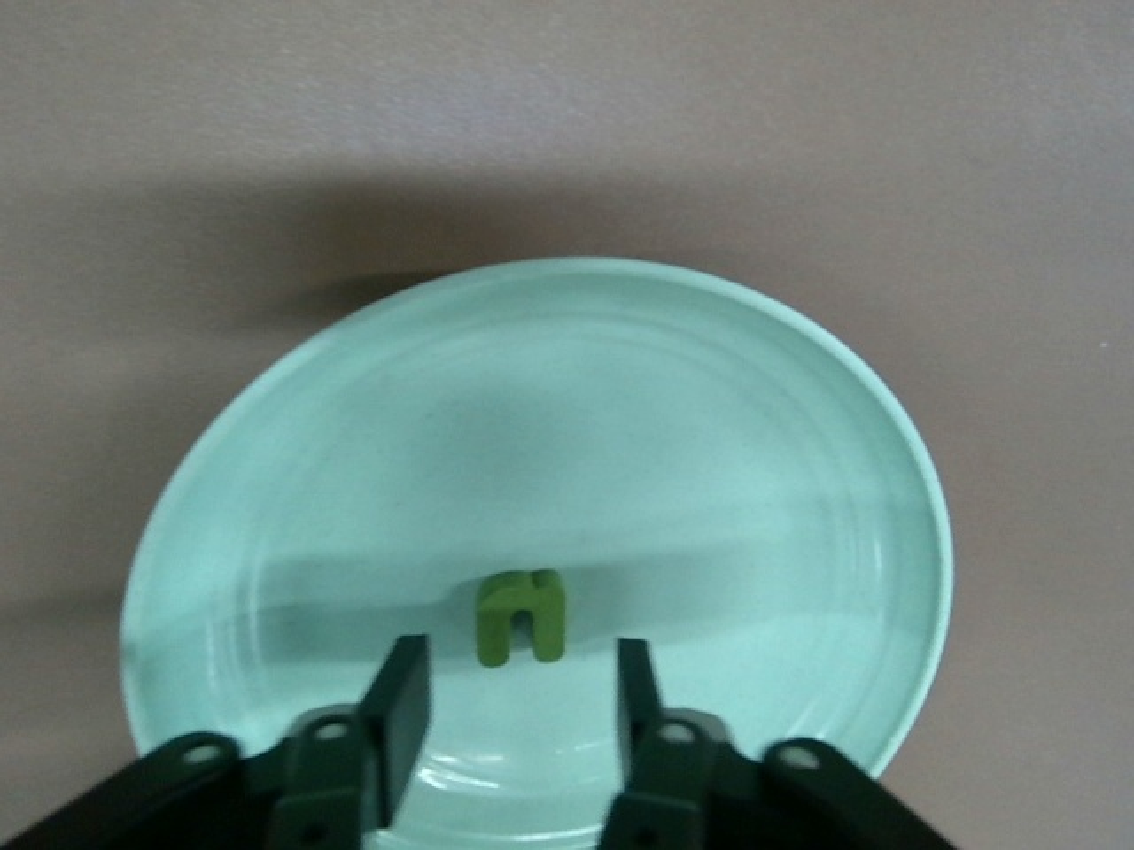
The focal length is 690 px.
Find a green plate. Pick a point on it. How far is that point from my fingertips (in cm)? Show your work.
Where the fingertips would meet: pixel (526, 677), depth ≈ 16.4 cm
Green plate: pixel (640, 429), depth ≈ 16.8 cm
Forward = object depth − fingertip depth = 16.8 − 16.4 = 0.4 cm
Right of the fingertips ≈ 2.8 cm
Down from the fingertips ≈ -5.9 cm
Straight-line distance = √(forward² + right² + down²) = √(0.4² + 2.8² + (-5.9)²) = 6.5 cm
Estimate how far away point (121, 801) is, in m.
0.098
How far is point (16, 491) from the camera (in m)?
0.156
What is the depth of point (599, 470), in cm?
17.0
